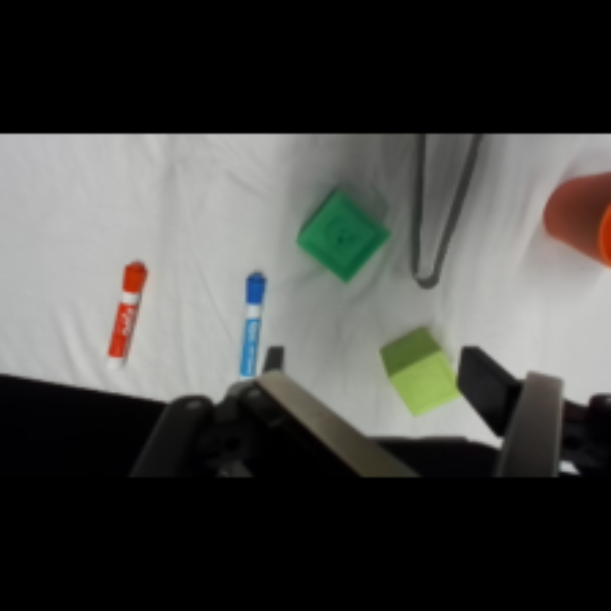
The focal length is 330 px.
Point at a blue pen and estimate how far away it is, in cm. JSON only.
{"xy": [255, 285], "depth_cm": 32.4}
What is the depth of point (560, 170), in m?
0.29
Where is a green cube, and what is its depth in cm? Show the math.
Position in the image: (339, 233)
Edges: (314, 214), (367, 257)
Size in the image = sqrt((367 - 314)**2 + (257 - 214)**2) = 68 px
Real size ~ 5.7 cm
Depth = focal length * real size / size in the image = 330 * 5.7 / 68 = 27.7 cm
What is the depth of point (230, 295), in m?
0.34
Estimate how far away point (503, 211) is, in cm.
30.7
